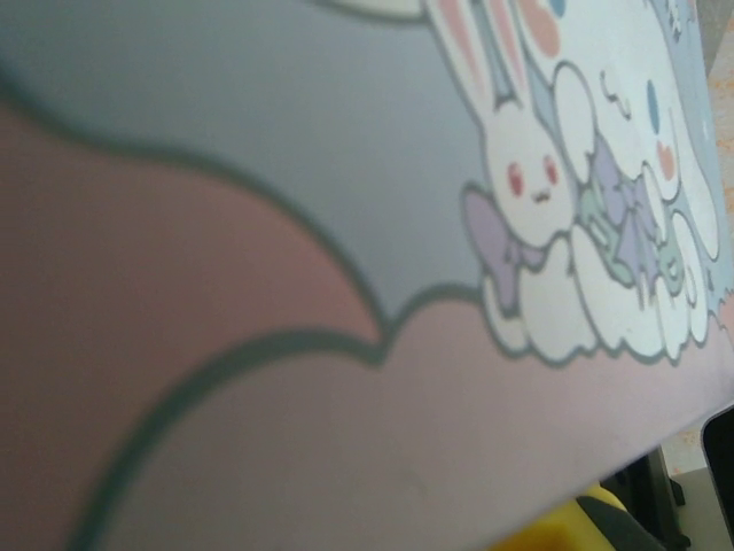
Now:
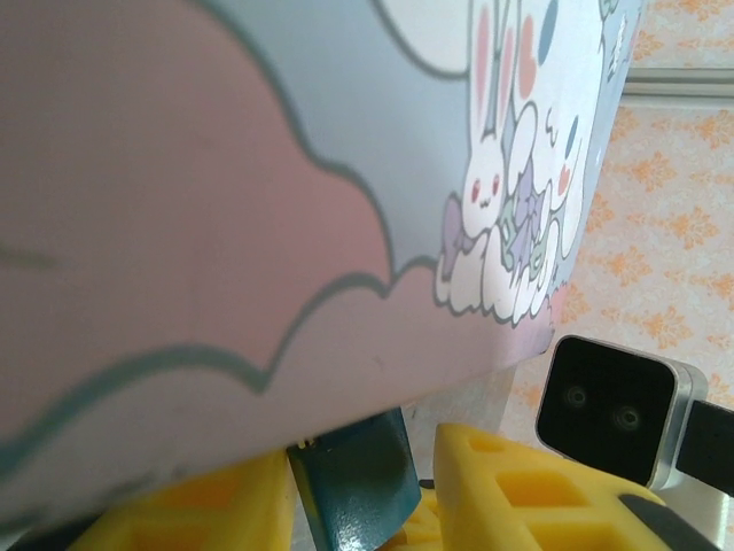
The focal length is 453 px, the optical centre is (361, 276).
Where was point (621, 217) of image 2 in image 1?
out of view
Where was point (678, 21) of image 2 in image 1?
out of view
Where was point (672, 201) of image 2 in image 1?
out of view
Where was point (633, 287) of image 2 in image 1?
out of view
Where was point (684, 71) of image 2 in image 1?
out of view
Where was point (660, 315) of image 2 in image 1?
out of view
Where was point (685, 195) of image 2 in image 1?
out of view
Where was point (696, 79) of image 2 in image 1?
out of view
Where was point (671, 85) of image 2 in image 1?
out of view
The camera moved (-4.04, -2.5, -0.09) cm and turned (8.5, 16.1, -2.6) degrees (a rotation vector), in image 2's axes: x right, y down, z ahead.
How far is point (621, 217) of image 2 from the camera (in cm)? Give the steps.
Same point in image 1: out of view, so can't triangulate
Estimated depth ≈ 64.9 cm
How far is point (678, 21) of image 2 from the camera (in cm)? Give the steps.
Same point in image 1: out of view, so can't triangulate
Estimated depth ≈ 55.3 cm
